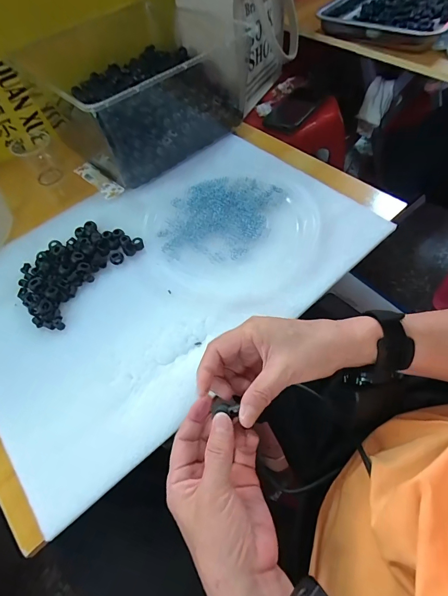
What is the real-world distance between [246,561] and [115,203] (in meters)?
0.488

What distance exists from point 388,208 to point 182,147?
0.353 metres

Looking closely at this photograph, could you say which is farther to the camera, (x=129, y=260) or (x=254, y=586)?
(x=129, y=260)

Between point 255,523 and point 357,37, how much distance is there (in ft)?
2.823

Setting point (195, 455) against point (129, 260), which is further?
point (129, 260)

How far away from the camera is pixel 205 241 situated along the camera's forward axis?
48.2cm

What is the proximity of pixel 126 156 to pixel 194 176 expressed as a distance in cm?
11.2

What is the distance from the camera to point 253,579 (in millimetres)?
229

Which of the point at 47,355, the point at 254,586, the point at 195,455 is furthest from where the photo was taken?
the point at 47,355

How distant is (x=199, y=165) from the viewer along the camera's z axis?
56.7 cm

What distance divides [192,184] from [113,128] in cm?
15.3

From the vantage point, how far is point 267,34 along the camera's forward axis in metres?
0.678

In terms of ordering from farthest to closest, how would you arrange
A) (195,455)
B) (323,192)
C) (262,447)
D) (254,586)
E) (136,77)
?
(136,77)
(323,192)
(262,447)
(195,455)
(254,586)

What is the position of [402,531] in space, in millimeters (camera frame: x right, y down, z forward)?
(129, 169, 242)

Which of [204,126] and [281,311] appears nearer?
[281,311]

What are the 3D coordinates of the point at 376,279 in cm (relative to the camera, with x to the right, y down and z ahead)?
(45.2, -5.6, 99.7)

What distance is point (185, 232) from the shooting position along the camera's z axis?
49.5 centimetres

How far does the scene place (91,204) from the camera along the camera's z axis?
536 mm

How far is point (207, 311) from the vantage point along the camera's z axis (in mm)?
425

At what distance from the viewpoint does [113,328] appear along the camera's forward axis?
0.425 m

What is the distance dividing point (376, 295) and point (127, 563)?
690 millimetres

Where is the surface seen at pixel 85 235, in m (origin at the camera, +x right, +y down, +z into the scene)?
(-0.205, -0.093, 0.497)

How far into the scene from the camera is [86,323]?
43.0 cm
